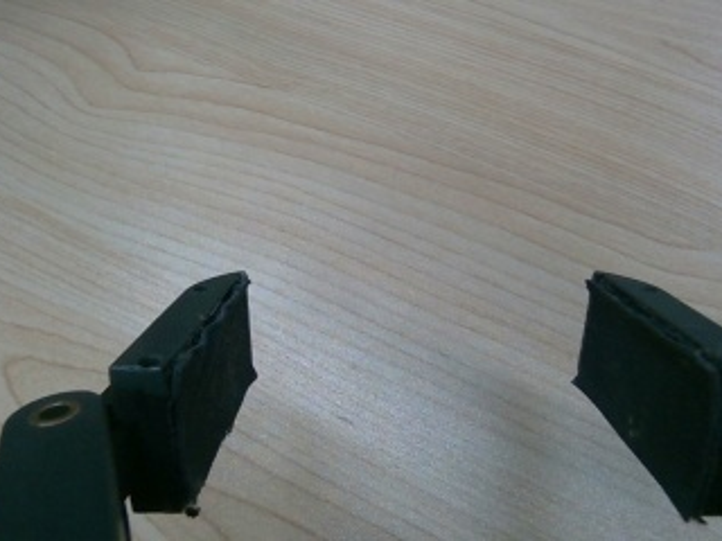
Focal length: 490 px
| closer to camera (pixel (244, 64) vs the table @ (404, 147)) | table @ (404, 147) |
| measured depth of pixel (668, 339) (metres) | 0.073 |
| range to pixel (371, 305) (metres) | 0.146 |
